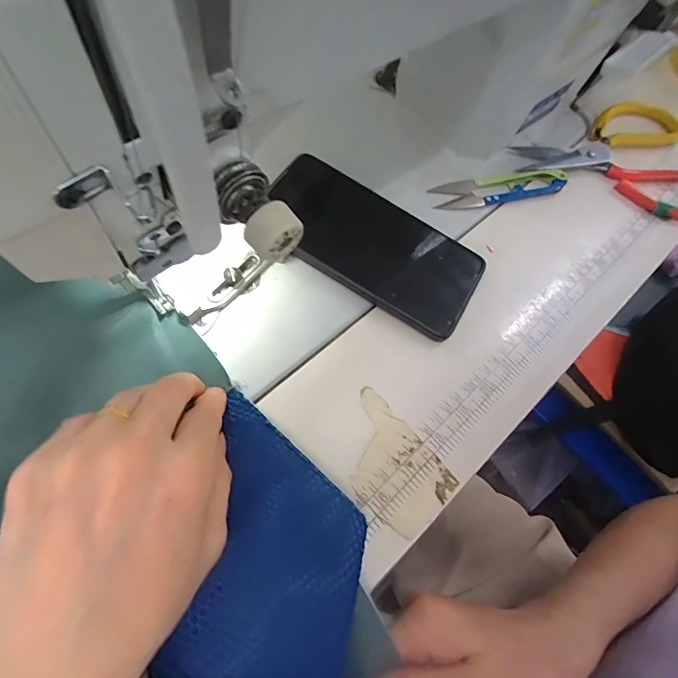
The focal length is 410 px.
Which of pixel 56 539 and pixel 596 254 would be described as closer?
pixel 56 539

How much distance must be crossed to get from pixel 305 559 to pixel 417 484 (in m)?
0.08

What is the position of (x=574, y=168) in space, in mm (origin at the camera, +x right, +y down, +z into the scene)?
(209, -151, 365)

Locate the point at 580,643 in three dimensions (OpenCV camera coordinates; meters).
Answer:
(0.130, 0.164, 0.221)

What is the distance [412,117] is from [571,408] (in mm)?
423

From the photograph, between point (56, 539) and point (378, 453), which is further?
point (378, 453)

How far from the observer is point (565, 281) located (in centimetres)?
32.4

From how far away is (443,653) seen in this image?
0.20 meters

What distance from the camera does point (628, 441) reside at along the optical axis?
20.60 inches

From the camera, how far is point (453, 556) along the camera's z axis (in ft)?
1.33

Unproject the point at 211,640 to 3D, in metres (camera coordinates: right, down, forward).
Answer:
(-0.054, 0.129, 0.175)

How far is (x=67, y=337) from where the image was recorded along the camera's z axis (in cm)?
23.9

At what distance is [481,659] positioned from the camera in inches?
7.82

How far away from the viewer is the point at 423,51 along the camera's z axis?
316mm

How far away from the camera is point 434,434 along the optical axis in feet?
0.86

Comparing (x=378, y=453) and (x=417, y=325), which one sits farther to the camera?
(x=417, y=325)

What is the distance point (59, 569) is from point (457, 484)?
20.2 centimetres

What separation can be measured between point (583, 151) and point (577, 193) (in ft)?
0.15

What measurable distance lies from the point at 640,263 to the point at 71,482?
409 mm

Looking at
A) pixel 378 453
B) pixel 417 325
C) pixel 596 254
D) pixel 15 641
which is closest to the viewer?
pixel 15 641

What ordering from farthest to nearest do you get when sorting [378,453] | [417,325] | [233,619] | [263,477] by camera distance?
[417,325] → [378,453] → [263,477] → [233,619]

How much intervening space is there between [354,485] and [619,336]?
1.749ft

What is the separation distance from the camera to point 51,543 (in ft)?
0.47
